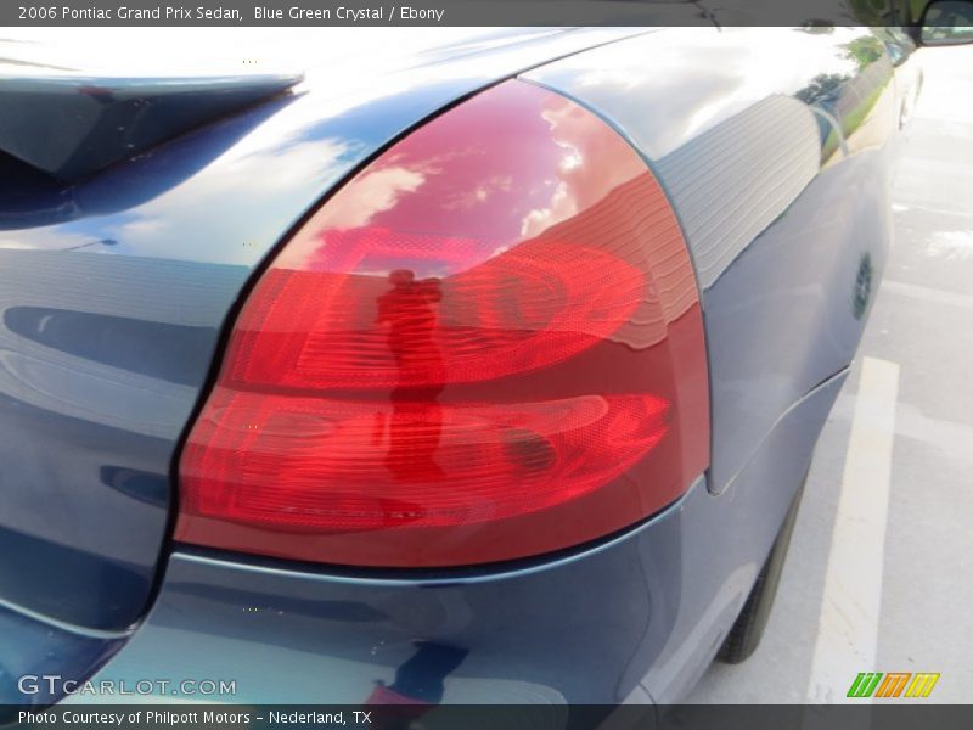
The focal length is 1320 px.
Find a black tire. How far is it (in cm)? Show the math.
Location: (760, 595)
Edges: (731, 663), (802, 483)
Apparent span = sqrt((802 - 731)^2 + (663 - 483)^2) = 193 px
Actual span: about 31.0 cm
Distance from the camera = focal length * actual span / apparent span = 1320 * 31.0 / 193 = 212.0 cm
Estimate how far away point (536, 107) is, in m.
1.299
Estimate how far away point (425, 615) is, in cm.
124.5
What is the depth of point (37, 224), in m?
1.267
